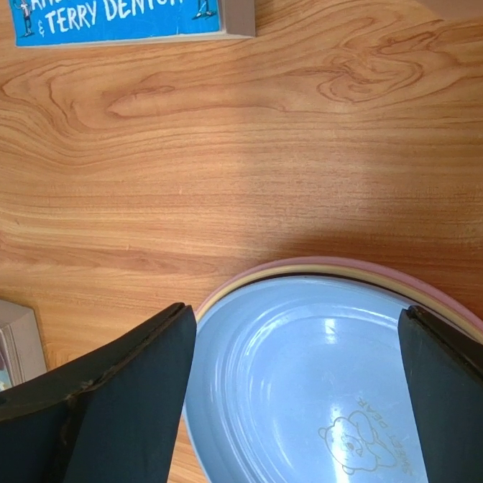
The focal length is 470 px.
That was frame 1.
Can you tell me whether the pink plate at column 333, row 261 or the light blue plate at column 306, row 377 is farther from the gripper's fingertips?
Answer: the light blue plate
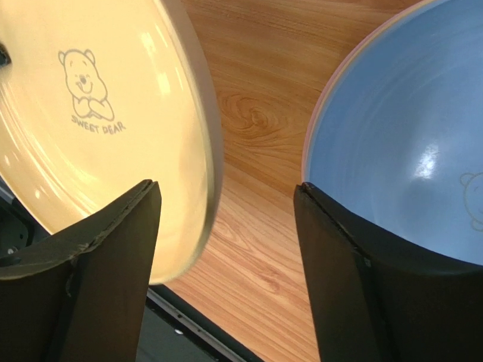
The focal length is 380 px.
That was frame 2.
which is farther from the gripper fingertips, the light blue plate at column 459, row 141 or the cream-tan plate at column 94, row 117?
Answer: the light blue plate
